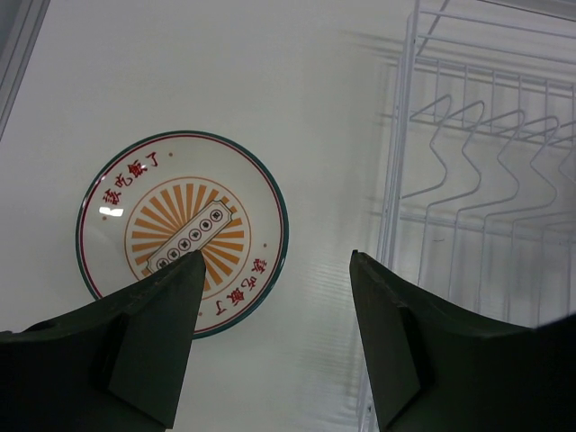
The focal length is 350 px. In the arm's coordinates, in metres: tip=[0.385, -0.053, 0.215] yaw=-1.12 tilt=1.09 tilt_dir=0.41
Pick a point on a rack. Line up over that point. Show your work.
Rack: pixel (479, 225)
Where the gripper would land: (269, 279)
Error right in the image ≈ 0.221 m
Error up in the image ≈ 0.054 m
Image right, in the arm's axes = (cos(yaw), sin(yaw)) = (cos(-1.12), sin(-1.12)) = (0.436, -0.900)
Image up, in the arm's axes = (-sin(yaw), cos(yaw)) = (0.900, 0.436)
Move = error right · image right + error up · image up = 0.221 · (0.436, -0.900) + 0.054 · (0.900, 0.436) = (0.145, -0.175) m
New position = tip + move = (0.385, -0.053) + (0.145, -0.175) = (0.530, -0.228) m
Distance to move = √(0.145² + (-0.175)²) = 0.227 m
Lined up before the move (within 0.02 m)? 0.227 ≥ 0.02, so no
